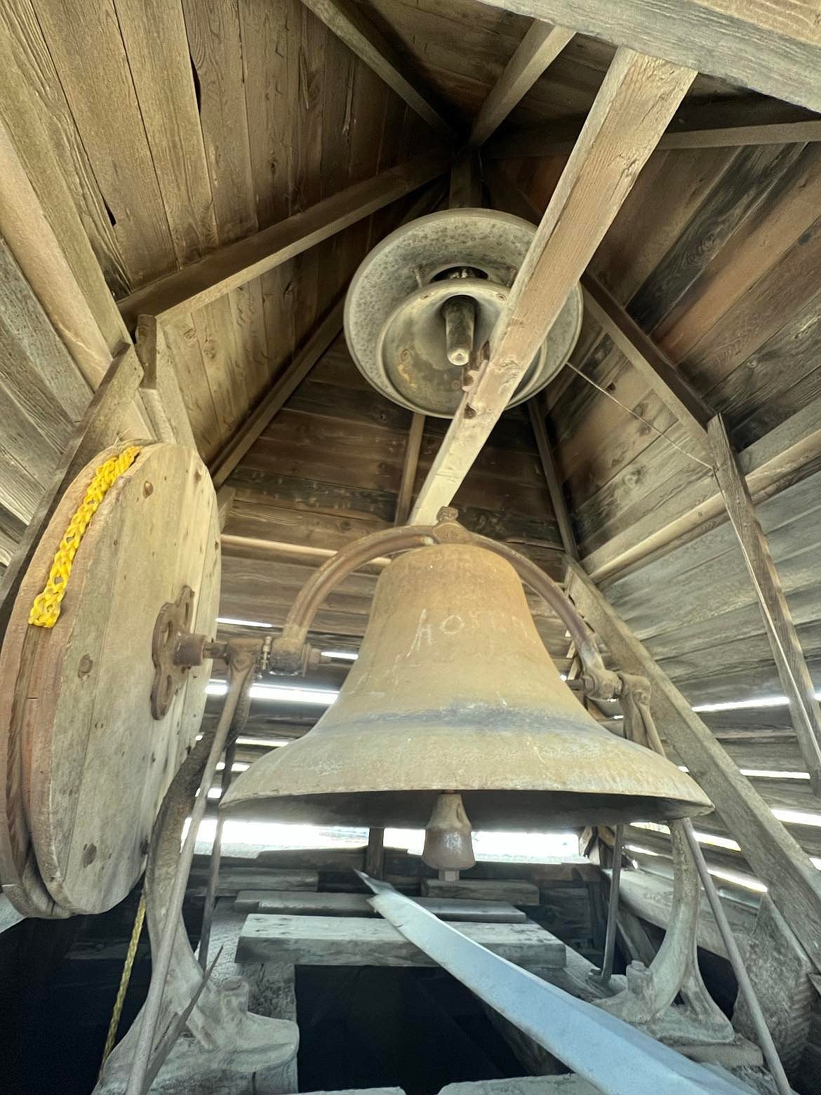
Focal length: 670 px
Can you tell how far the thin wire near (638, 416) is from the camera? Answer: 1.944 m.
